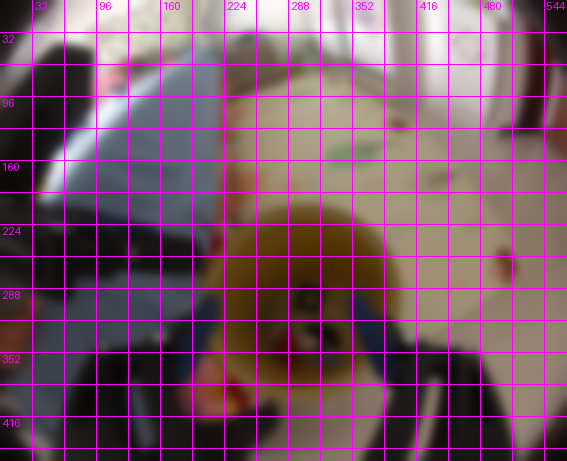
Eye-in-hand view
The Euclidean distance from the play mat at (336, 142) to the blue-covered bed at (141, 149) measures 772mm.
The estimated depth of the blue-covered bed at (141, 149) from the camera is 267mm.
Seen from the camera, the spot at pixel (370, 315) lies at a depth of 88mm.
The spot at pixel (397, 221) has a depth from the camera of 585mm.
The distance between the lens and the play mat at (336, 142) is 835mm.
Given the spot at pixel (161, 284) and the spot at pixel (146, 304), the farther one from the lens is the spot at pixel (161, 284).
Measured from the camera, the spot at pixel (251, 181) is 817mm away.
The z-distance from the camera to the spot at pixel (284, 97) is 1216mm.
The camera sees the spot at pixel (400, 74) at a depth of 740mm.
